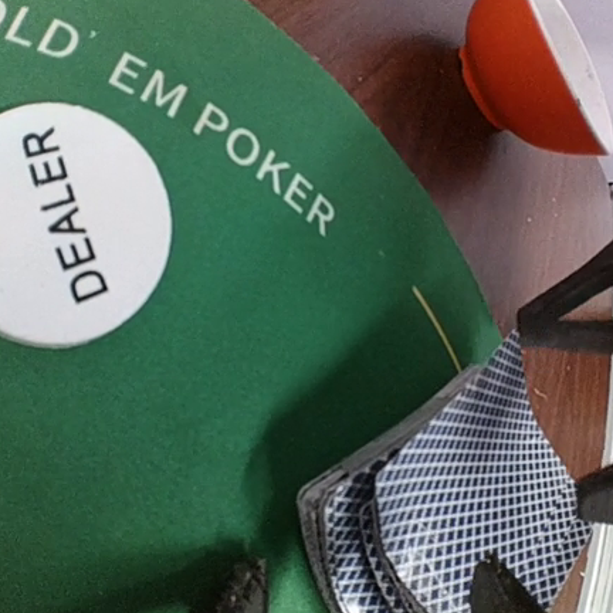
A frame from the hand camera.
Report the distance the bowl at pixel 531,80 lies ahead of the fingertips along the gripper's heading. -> roughly 5.9 in
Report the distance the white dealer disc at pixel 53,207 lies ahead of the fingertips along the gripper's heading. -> roughly 0.4 in
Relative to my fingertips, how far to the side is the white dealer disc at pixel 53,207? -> left 2.2 in
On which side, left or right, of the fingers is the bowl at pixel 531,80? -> right
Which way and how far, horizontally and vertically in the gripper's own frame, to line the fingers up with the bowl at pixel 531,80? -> right 2.8 in, up 4.5 in
